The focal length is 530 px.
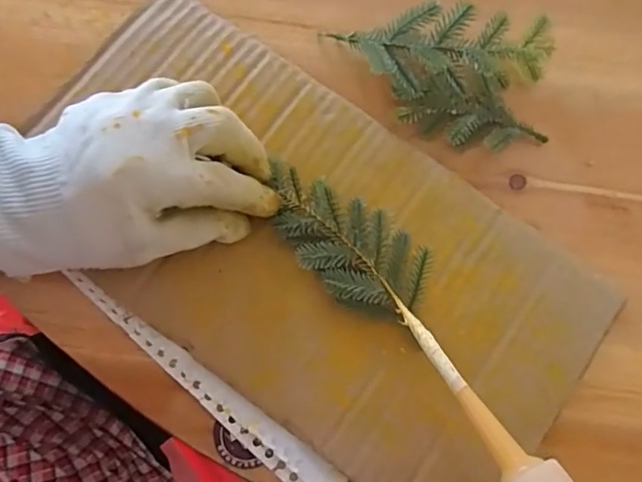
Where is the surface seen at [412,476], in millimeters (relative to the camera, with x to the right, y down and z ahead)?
(46, 118, 266)

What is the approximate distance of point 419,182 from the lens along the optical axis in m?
0.302

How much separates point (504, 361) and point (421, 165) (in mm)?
117

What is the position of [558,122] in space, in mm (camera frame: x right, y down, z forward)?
(144, -72, 323)

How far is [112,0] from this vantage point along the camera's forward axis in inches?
12.87

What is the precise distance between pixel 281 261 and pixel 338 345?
53 mm

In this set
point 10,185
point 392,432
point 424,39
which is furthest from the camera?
point 424,39

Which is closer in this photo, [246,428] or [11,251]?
[11,251]

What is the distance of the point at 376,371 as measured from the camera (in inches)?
10.80

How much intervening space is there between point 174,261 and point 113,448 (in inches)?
8.75

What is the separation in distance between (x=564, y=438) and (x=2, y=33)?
392 millimetres

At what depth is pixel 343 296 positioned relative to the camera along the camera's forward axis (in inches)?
10.81

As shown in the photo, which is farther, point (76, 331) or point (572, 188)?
point (572, 188)

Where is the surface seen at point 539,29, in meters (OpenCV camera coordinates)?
(0.128, -0.124, 0.311)

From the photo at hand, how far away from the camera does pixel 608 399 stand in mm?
286

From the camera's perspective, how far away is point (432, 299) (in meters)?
0.287

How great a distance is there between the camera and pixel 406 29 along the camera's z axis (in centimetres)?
30.6

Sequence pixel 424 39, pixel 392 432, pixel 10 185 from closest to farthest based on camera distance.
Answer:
pixel 10 185, pixel 392 432, pixel 424 39

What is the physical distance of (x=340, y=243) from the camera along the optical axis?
0.924 ft

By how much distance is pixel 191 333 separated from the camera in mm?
276

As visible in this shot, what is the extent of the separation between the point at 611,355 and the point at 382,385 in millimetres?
128

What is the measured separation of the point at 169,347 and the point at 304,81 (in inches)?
6.66

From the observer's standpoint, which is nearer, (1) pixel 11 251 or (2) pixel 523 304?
(1) pixel 11 251
